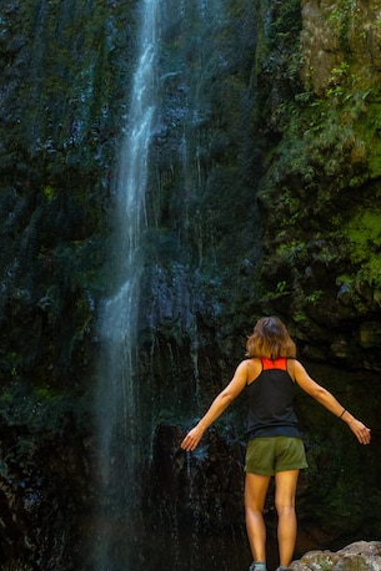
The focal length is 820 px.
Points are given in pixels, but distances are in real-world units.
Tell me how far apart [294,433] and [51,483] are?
7.24 meters

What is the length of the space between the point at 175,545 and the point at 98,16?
901 cm

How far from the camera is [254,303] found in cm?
1102

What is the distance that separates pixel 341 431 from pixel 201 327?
7.75ft

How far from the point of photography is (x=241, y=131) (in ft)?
39.6

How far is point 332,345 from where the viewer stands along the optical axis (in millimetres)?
10269

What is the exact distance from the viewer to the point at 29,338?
12.6 meters

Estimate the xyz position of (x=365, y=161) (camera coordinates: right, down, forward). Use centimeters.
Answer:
(200, -142, 932)

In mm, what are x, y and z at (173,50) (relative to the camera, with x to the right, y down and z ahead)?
(-288, -3885, 13516)

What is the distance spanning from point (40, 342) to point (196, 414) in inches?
113

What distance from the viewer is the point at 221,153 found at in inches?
479

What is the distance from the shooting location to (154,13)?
14.1m

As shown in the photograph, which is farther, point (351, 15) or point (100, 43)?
point (100, 43)

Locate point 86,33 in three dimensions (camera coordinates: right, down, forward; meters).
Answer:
(-1.81, -4.43, 14.38)

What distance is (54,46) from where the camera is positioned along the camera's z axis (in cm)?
1449

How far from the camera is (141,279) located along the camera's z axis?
12007 mm

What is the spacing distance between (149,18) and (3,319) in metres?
5.72

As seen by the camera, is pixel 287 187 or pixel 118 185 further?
pixel 118 185

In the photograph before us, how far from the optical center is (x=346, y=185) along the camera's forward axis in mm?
9594

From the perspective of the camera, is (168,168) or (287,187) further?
(168,168)

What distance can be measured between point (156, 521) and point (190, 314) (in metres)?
2.84
